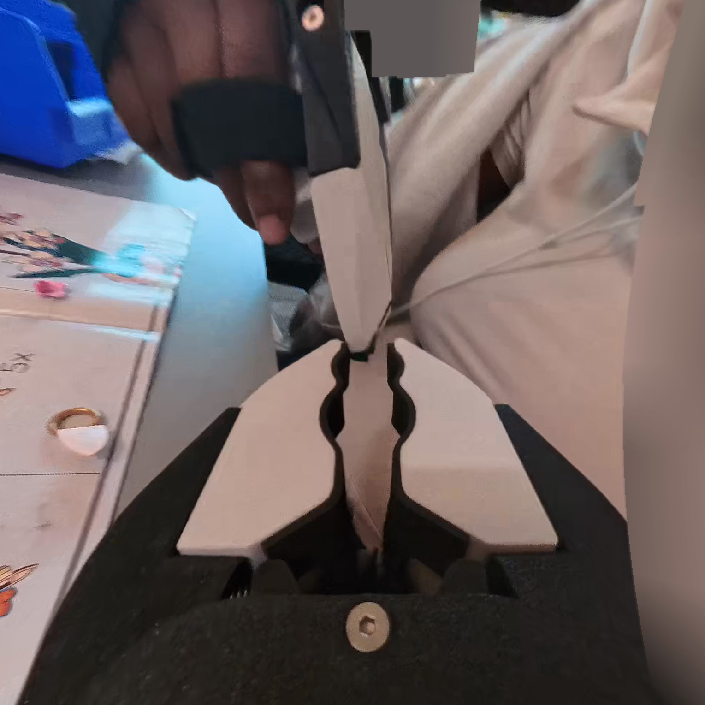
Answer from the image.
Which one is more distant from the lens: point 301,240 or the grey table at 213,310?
grey table at 213,310
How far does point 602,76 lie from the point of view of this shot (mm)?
222
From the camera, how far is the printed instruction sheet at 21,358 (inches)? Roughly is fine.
8
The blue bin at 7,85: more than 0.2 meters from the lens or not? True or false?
True.
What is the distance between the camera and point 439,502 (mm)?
68
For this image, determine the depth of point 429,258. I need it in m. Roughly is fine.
0.30
